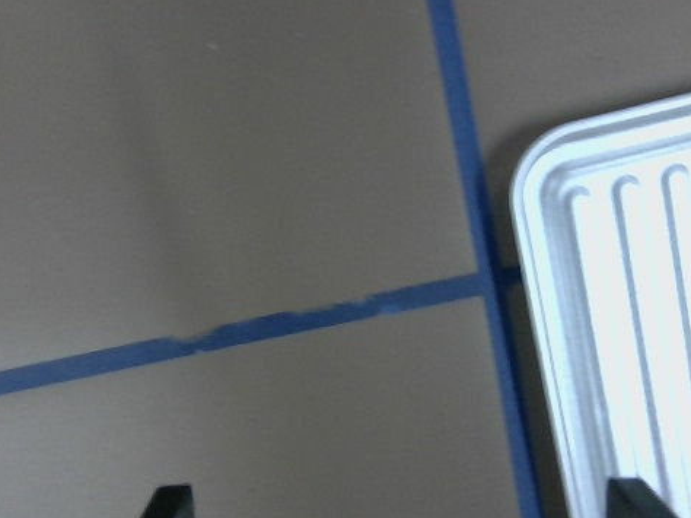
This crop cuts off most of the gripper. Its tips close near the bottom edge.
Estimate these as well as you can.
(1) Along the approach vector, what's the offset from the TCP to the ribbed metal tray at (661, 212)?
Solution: Around 12.0 cm to go.
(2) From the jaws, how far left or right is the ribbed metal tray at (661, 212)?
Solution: Roughly 11.6 cm right.
